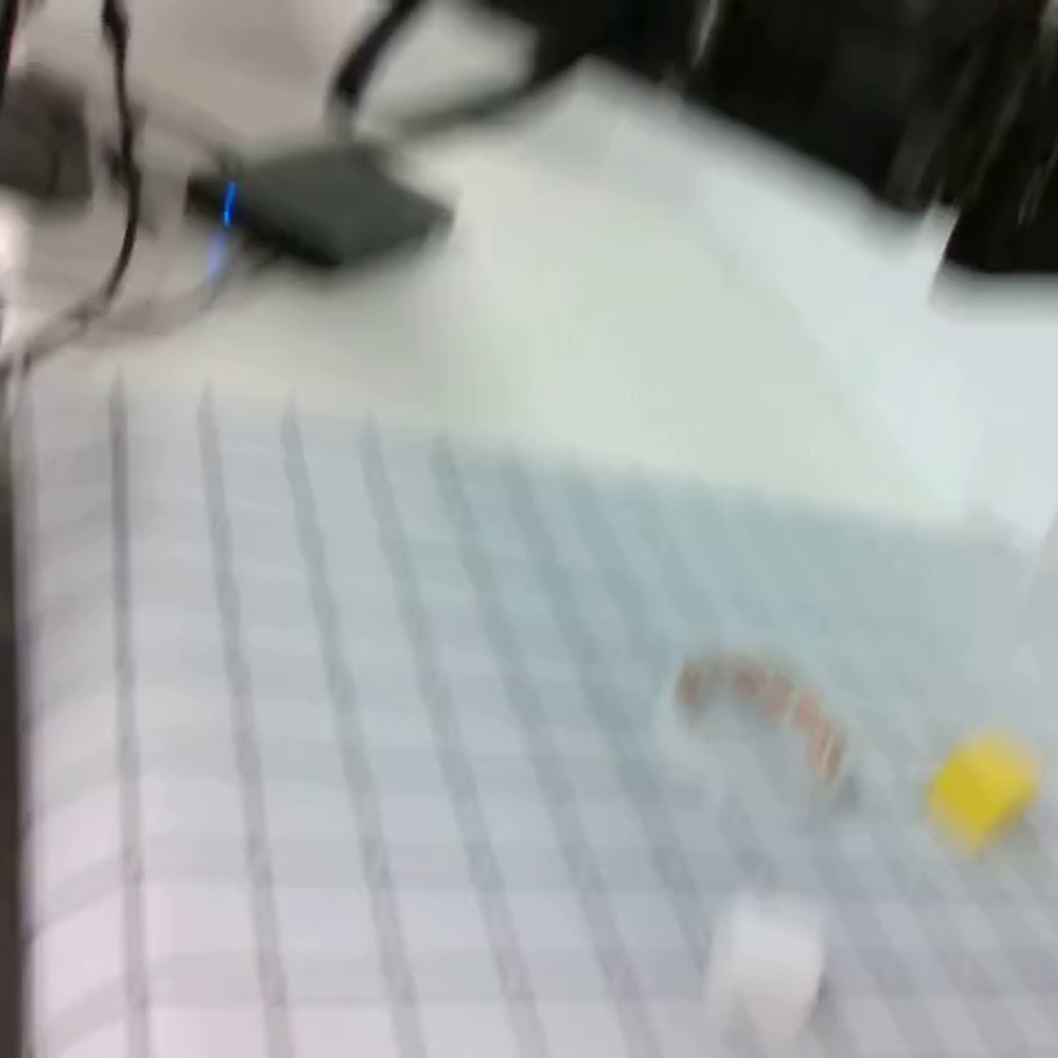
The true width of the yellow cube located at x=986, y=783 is 3.8cm.
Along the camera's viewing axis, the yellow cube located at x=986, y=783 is 59.8cm out.
